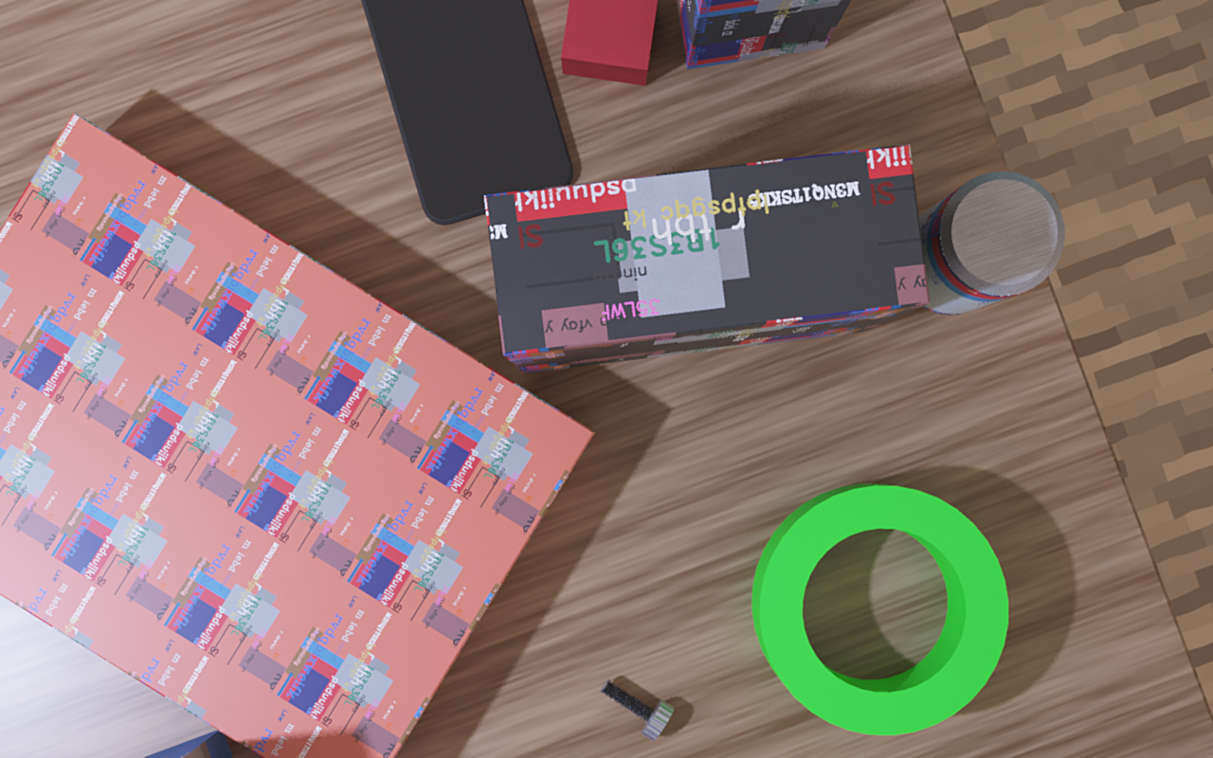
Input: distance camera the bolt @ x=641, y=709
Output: Roughly 946 millimetres
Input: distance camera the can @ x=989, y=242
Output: Roughly 832 millimetres
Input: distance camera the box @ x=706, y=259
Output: Roughly 766 millimetres
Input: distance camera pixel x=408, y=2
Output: Roughly 962 millimetres
